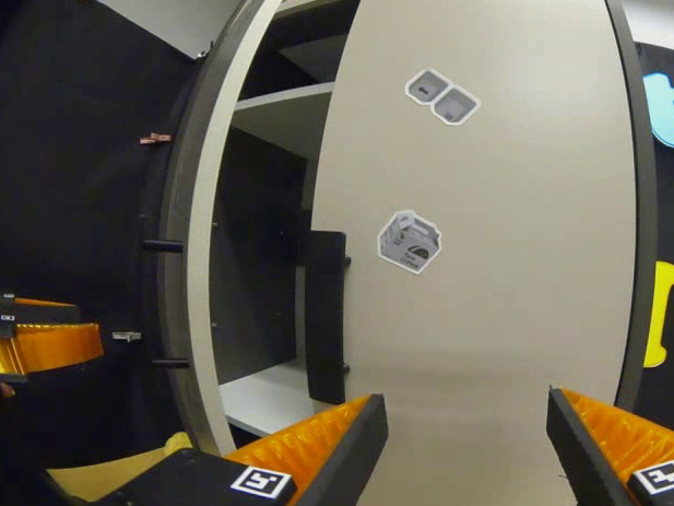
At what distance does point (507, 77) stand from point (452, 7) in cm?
11.5

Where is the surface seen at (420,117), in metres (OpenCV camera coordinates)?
(0.059, -0.120, 0.248)

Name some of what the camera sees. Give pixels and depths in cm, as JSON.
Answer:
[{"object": "cabinet", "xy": [273, 117], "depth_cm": 44.8}]

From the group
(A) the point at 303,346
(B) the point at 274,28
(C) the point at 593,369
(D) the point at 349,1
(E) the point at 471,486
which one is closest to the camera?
(C) the point at 593,369

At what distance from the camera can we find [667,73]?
21.69 inches

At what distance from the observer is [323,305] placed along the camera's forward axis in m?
0.27

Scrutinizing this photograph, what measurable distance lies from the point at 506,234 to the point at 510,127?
93 millimetres

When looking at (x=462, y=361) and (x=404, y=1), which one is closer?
(x=462, y=361)

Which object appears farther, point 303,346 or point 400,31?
point 303,346

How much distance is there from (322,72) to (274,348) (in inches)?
23.25

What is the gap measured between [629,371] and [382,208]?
24.1cm

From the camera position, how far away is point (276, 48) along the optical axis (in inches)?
19.16

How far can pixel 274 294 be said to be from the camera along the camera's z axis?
631 mm

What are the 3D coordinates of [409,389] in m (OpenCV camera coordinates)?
(0.049, 0.121, 0.251)

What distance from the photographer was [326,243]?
26.8 cm

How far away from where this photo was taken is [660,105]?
572mm

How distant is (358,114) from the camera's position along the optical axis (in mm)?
270

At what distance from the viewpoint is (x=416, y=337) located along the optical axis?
9.72 inches
